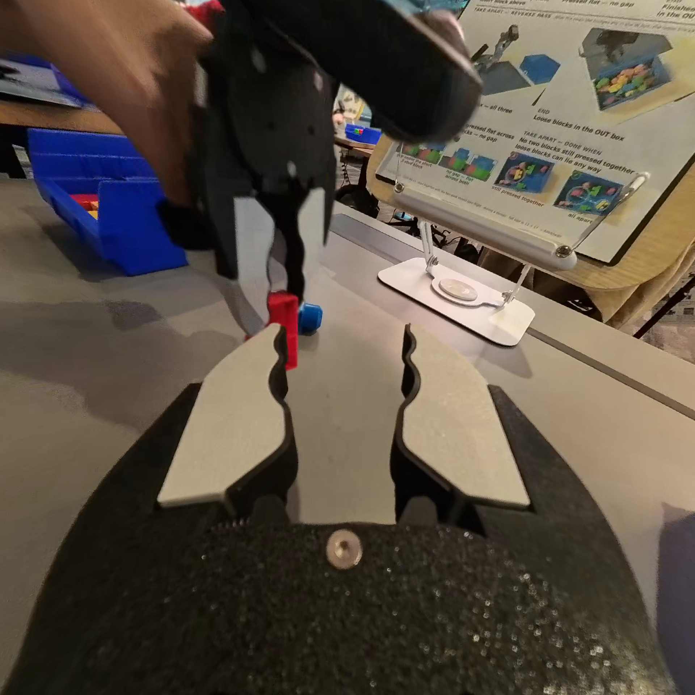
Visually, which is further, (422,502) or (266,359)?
(266,359)

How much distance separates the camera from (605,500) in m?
0.230

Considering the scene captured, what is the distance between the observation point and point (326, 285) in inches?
16.27

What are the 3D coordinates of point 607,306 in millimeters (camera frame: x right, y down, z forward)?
(869, -139, 976)

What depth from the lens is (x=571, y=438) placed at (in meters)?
0.275

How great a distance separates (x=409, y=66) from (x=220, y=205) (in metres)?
0.092

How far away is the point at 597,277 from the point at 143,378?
0.417 m

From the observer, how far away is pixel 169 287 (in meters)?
0.335

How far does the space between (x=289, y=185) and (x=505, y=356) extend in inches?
12.43

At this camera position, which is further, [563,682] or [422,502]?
[422,502]

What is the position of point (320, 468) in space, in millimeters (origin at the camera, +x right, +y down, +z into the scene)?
(-19, 85, 206)

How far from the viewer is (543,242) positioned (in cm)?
28.1

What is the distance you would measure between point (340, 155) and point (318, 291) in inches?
162.61

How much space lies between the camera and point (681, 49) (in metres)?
0.258

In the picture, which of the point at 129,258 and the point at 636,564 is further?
the point at 129,258

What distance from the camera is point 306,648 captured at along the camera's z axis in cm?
3.9

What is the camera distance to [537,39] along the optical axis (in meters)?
0.307

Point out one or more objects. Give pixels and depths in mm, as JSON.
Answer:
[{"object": "instruction board", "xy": [545, 124], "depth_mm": 301}]
